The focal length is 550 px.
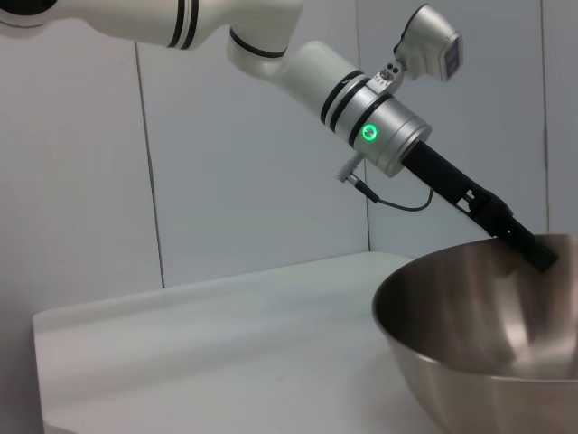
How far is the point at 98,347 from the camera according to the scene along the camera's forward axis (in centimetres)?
62.9

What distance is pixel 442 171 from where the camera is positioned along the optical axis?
1.629 ft

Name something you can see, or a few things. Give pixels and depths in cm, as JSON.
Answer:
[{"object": "bowl", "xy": [479, 334], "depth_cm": 48.8}]

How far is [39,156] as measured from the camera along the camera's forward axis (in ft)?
2.49

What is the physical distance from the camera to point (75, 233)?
79.0 centimetres

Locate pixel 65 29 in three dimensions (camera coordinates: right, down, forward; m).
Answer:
(-0.317, -0.261, 0.762)

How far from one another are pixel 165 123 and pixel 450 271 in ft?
1.67

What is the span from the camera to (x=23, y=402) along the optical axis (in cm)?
77.8

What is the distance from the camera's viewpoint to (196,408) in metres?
0.47

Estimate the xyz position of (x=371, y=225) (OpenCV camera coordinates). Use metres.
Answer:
(0.143, 0.014, 1.018)

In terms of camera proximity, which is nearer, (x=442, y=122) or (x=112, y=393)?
(x=112, y=393)

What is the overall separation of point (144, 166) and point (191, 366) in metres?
0.37

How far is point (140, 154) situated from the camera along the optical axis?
2.698ft

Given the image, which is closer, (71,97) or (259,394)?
(259,394)

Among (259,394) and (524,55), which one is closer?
(259,394)

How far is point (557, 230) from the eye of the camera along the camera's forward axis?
0.71 meters

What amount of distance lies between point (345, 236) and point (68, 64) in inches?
20.88

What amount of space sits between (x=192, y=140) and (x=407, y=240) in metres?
0.40
